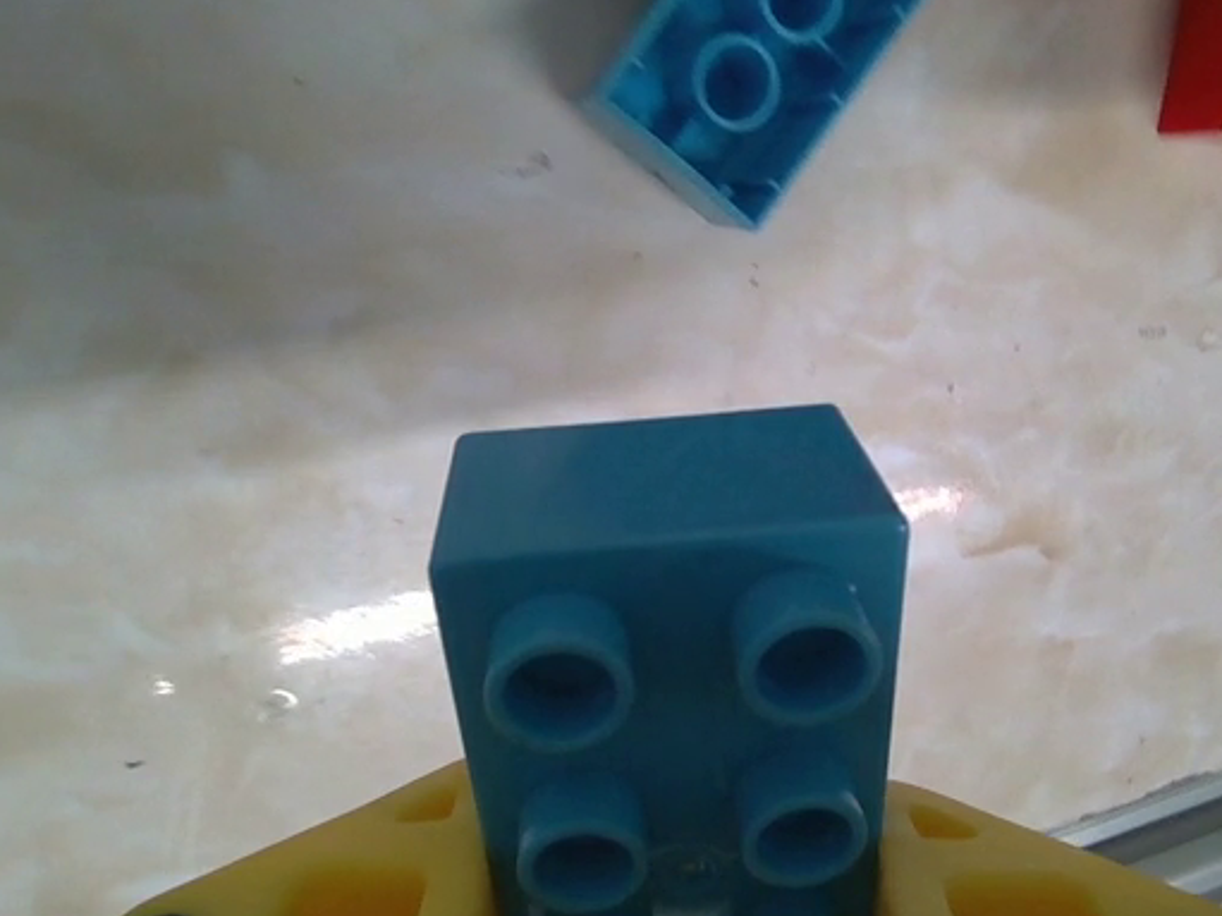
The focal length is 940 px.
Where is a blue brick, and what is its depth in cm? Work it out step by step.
Position in the image: (670, 594)
Edge pixels: (465, 742), (890, 708)
Size in pixels = sqrt((890 - 465)^2 + (742 - 708)^2) = 426 px
Physical size: about 3.1 cm
Depth = focal length * physical size / size in pixels = 940 * 3.1 / 426 = 6.8 cm
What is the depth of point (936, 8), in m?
0.167
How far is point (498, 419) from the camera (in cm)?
16.6
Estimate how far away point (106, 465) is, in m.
0.149
